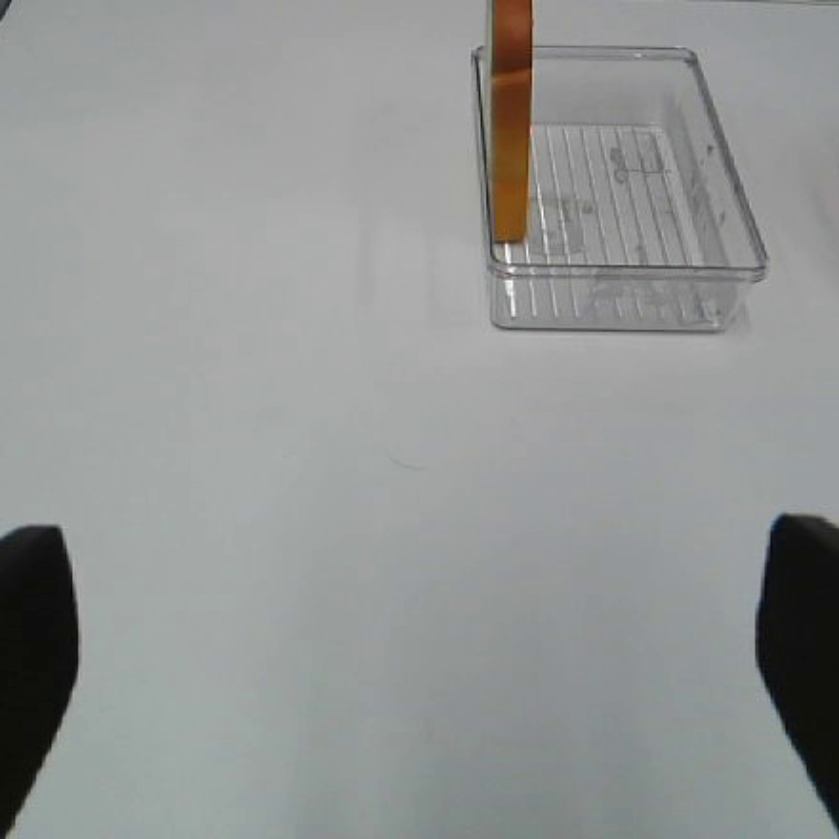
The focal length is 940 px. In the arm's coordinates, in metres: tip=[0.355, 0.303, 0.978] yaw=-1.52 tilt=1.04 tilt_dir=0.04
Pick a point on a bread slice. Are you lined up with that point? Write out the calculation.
Bread slice: at (510, 94)
Going straight down, the gripper lands: below the picture
Offset right in the picture ≈ 0.052 m
Offset up in the picture ≈ 0.324 m
Picture right, in the arm's axes = (cos(yaw), sin(yaw)) = (cos(-1.52), sin(-1.52)) = (0.051, -0.999)
Picture up, in the arm's axes = (-sin(yaw), cos(yaw)) = (0.999, 0.051)
Move = offset right × picture right + offset up × picture up = 0.052 × (0.051, -0.999) + 0.324 × (0.999, 0.051) = (0.326, -0.035) m
Goal = tip + move = (0.355, 0.303) + (0.326, -0.035) = (0.681, 0.268) m
Length of the move = √(0.326² + (-0.035)²) = 0.328 m
Lined up (within 0.02 m)? 0.328 ≥ 0.02, so no
